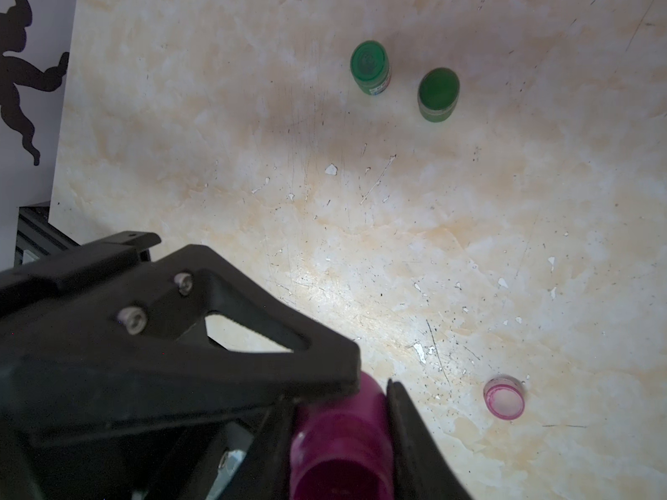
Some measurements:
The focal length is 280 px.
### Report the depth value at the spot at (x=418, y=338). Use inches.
Approximately 11.7 in.

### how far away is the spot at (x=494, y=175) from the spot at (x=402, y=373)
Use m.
0.210 m or so.

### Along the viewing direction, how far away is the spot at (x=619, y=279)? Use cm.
I'd say 23.3 cm.

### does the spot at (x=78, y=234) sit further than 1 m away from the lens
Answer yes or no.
No

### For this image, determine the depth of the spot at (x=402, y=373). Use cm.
30.9 cm, roughly.

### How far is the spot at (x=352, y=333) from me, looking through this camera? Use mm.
Somewhere near 323 mm.

